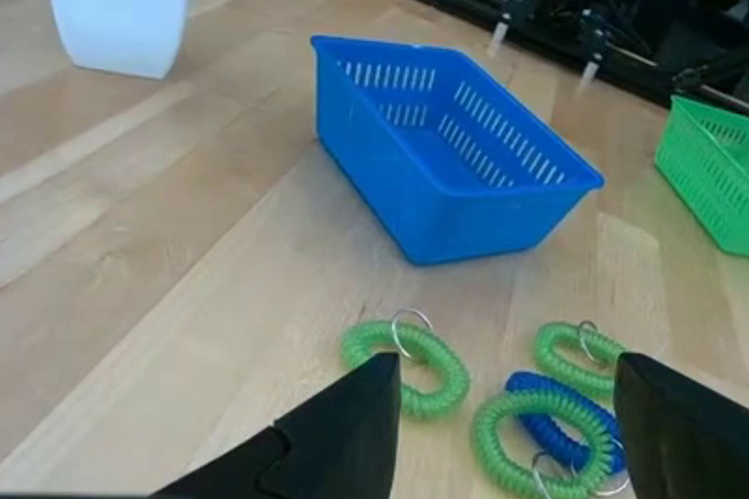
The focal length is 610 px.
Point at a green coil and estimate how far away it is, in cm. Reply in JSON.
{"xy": [570, 492], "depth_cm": 24.0}
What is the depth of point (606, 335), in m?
0.338
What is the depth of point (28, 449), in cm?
19.1
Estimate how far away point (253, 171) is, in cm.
34.4
